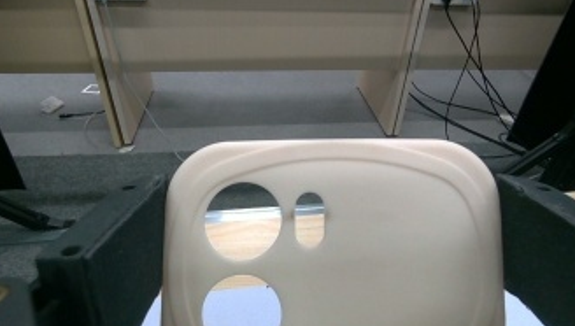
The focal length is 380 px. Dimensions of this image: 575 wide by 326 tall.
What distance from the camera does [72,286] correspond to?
0.210 ft

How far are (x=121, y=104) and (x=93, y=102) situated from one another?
47.2 centimetres

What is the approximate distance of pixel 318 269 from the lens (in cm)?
9.2

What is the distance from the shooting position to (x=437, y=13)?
4.575 ft

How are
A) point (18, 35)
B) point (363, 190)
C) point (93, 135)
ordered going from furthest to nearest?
1. point (93, 135)
2. point (18, 35)
3. point (363, 190)

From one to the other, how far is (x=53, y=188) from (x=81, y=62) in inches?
18.64

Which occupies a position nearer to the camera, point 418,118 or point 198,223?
point 198,223

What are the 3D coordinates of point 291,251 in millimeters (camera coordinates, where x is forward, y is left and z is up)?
(92, -1, -21)

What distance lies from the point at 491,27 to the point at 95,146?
1656 mm

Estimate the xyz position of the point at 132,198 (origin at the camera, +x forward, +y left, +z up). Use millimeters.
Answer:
(83, 33, -8)

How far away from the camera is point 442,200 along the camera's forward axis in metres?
0.09

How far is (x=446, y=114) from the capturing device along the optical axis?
72.83 inches

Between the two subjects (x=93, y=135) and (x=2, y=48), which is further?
(x=93, y=135)

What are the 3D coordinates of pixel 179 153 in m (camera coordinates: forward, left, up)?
(1.588, 0.445, 0.039)

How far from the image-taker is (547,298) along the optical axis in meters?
0.08

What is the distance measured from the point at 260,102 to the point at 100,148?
2.540ft

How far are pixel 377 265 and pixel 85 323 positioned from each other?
0.06m

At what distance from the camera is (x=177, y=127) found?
174.7 cm

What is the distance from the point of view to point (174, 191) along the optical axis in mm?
92

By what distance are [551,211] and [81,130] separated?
1901mm

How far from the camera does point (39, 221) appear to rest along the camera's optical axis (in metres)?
1.17

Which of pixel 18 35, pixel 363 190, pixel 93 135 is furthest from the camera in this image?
pixel 93 135

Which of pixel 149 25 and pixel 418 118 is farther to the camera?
pixel 418 118
